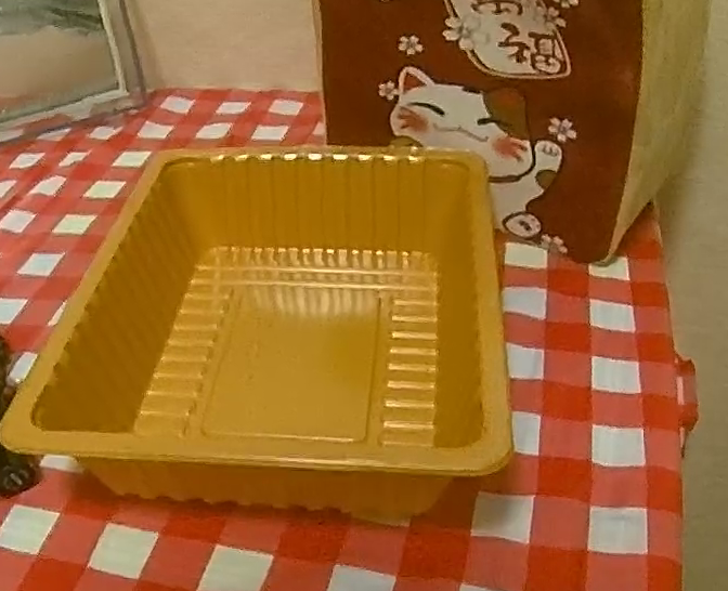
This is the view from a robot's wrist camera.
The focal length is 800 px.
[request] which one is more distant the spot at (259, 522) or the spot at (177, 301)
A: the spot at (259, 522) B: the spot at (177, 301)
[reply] B
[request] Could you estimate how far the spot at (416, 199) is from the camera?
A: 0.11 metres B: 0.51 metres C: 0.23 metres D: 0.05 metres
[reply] B
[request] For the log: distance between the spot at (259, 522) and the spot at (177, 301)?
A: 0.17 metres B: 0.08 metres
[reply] A
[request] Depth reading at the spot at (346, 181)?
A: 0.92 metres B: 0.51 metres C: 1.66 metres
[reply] B
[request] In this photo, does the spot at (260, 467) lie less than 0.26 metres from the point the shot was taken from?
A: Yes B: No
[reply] B
